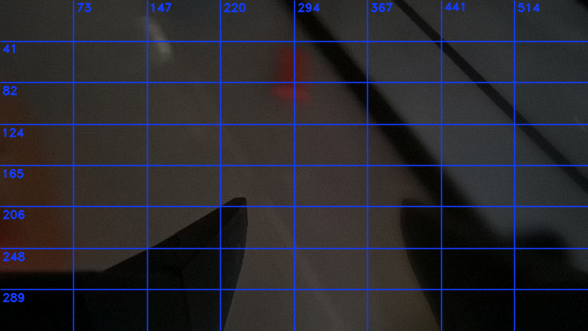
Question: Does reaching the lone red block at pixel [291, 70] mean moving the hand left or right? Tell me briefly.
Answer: That's left.

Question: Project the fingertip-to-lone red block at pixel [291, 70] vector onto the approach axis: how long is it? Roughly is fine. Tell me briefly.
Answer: About 10 inches, forward only.

